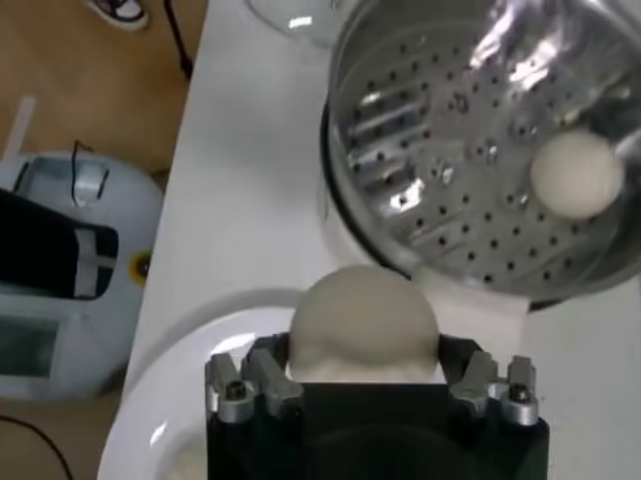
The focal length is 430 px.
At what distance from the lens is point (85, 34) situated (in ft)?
4.96

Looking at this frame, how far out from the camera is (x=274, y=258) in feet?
1.62

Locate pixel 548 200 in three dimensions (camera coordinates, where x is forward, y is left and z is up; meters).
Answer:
(0.364, -0.201, 0.035)

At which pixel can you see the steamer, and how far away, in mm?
(443, 210), 370 mm

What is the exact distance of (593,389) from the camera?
469 millimetres

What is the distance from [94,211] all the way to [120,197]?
66 millimetres

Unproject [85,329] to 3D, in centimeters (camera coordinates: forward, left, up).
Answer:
(95.0, 50.9, -19.4)

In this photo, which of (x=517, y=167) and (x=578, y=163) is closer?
(x=578, y=163)

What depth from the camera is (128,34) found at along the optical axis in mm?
1522

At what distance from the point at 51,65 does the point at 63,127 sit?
244 millimetres

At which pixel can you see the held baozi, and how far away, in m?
(363,325), 0.218 m

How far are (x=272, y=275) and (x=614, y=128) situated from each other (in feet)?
1.22

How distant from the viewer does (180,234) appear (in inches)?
19.61

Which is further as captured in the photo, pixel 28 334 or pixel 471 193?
pixel 28 334

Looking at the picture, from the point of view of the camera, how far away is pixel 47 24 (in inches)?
59.60

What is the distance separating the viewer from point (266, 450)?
0.13 meters

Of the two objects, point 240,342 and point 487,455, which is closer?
point 487,455

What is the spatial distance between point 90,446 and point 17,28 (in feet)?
4.54

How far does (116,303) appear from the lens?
96.8 centimetres
